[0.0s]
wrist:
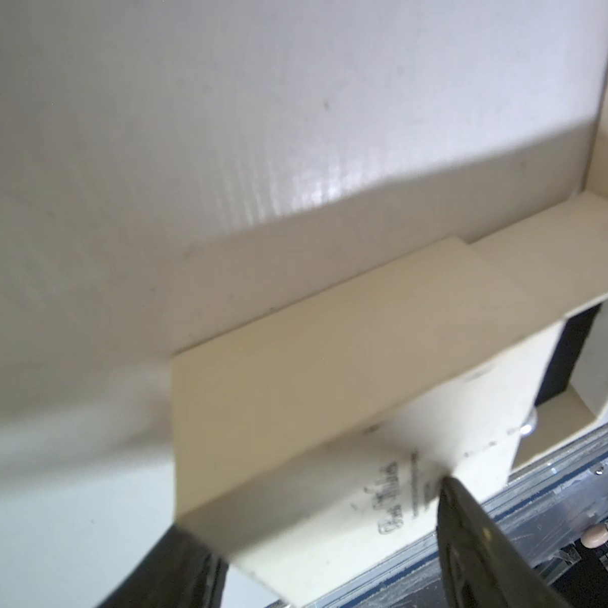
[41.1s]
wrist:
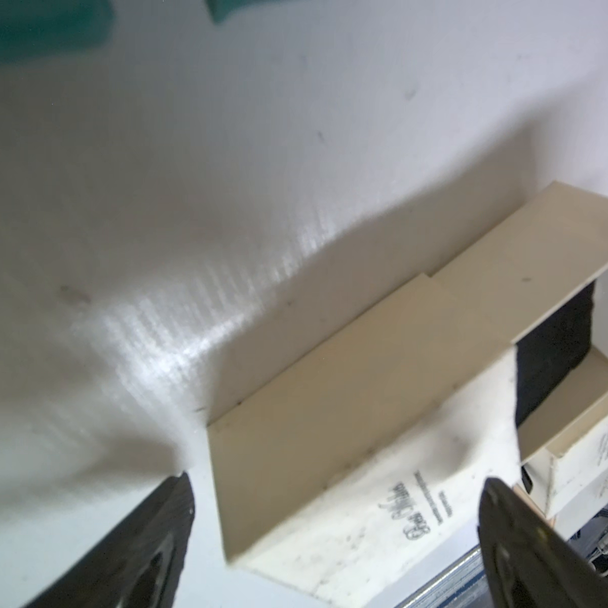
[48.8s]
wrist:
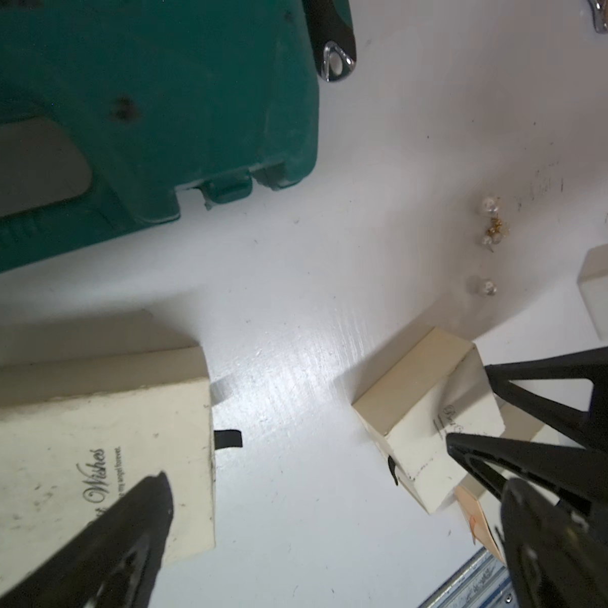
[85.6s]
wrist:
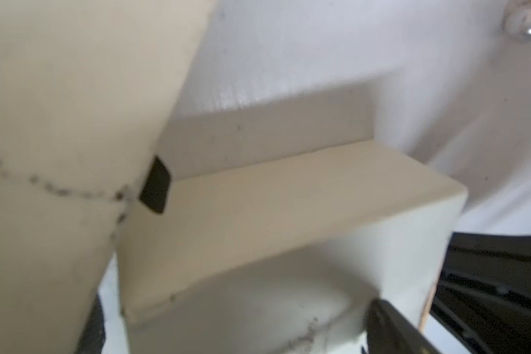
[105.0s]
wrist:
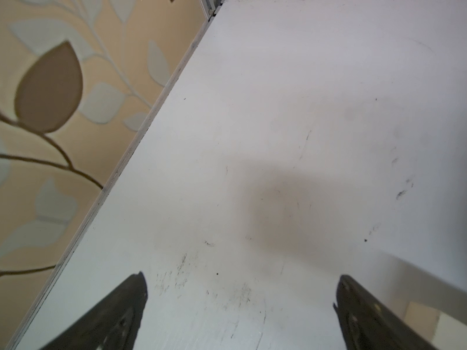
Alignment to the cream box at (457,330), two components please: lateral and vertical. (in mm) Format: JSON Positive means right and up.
{"right_mm": 120, "up_mm": -33}

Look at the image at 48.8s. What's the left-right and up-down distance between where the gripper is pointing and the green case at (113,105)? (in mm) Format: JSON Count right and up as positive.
{"right_mm": -59, "up_mm": 91}

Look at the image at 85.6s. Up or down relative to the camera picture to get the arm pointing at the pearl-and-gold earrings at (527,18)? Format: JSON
{"result": "up"}

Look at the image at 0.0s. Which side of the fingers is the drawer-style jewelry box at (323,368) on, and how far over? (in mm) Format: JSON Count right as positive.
{"right_mm": -2}

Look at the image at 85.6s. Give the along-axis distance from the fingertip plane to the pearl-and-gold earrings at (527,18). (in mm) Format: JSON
{"result_mm": 55}

